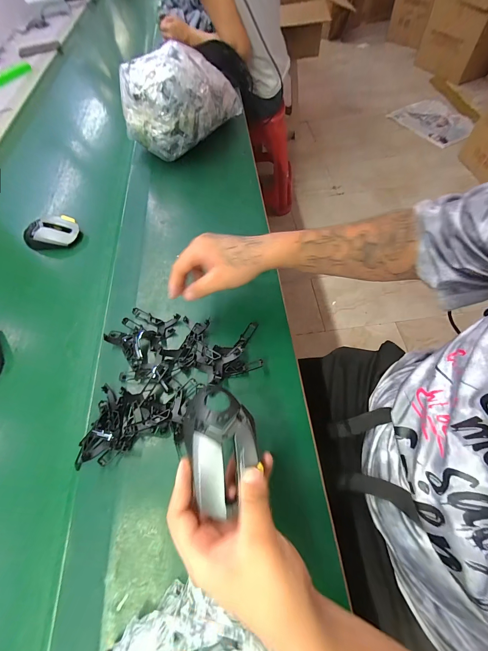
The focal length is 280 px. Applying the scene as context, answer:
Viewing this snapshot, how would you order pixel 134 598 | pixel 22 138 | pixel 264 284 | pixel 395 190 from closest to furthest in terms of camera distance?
pixel 134 598 < pixel 264 284 < pixel 22 138 < pixel 395 190

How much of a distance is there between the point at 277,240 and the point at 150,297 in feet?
0.797

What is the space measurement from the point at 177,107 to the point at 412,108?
81.25 inches

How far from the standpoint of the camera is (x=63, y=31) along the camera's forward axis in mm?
1218

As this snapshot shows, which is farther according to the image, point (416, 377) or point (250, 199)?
point (250, 199)

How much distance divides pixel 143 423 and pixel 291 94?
6.982 feet

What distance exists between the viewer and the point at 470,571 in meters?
0.250

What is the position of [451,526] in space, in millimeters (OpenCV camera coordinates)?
(199, 192, 267)

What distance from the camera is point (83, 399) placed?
0.400m

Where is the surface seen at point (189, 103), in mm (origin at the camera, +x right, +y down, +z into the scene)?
(-113, -461, 579)

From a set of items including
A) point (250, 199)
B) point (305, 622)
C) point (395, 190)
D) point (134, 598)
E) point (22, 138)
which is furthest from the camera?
point (395, 190)

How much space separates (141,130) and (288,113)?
62.85 inches

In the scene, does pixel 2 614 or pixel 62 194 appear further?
pixel 62 194

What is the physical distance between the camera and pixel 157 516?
32.5 cm

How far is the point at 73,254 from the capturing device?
1.786 ft

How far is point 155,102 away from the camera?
1.812 feet

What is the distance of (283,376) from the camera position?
40.9 cm

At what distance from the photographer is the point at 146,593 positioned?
291 millimetres

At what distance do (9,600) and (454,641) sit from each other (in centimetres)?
49.9

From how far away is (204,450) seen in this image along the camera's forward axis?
255mm

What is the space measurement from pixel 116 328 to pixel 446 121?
2.300m

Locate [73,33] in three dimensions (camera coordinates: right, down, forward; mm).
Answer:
(-714, -1221, 1165)

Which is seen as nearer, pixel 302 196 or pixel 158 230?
pixel 158 230
